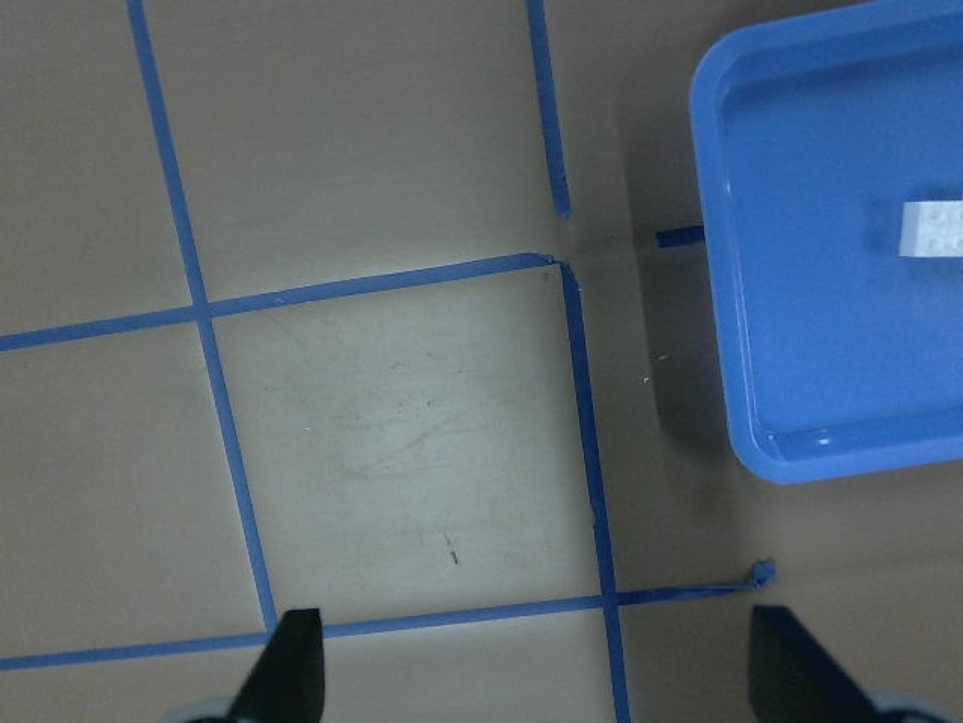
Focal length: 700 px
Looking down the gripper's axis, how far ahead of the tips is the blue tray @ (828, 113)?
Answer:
That'd be 275 millimeters.
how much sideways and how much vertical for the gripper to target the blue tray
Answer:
That's 188 millimeters right and 176 millimeters up.
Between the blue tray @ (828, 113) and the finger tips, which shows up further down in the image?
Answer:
In the image, the finger tips appear further down.
